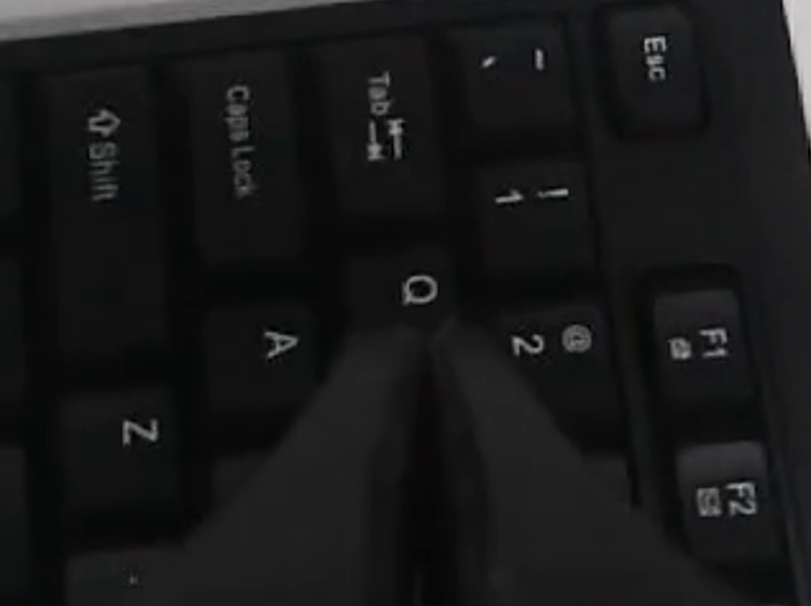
Prompt: Does the key seen at [98, 113] surpass 2.9 centimeters in width? Yes or no?
Response: no

Prompt: Actual length of the key seen at [98, 113], please. No need to be exact.
Response: 4 centimeters

Prompt: What's the straight distance from the keyboard seen at [93, 254] over to the key seen at [98, 113]? No need to be exact.
Response: 2 centimeters

